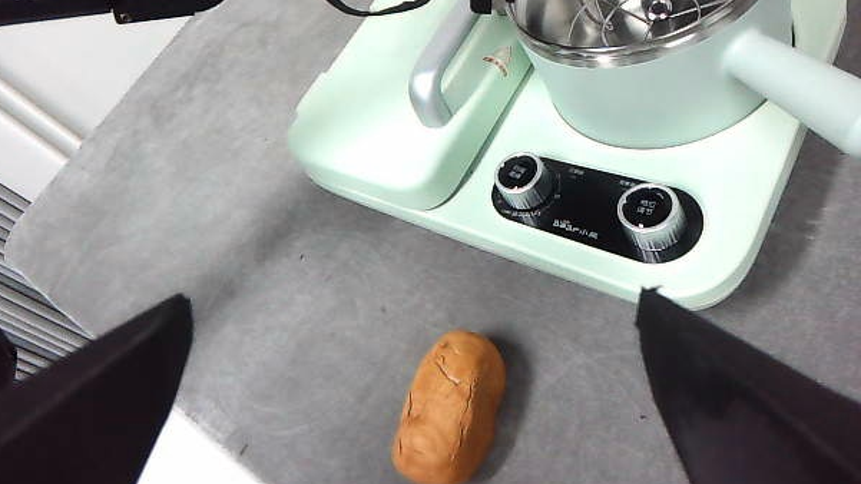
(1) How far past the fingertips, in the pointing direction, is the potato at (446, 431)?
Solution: 7.2 in forward.
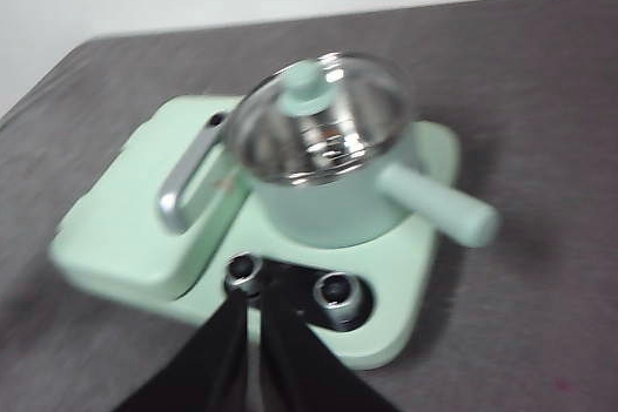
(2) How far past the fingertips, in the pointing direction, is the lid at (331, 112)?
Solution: 12.5 in forward.
